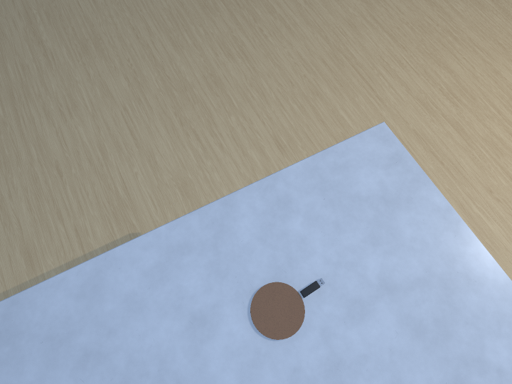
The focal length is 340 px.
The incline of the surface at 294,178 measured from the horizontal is 0°.
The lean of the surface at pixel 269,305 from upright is 90°.
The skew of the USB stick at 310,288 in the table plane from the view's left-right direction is 32°.
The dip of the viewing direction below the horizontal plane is 66°.
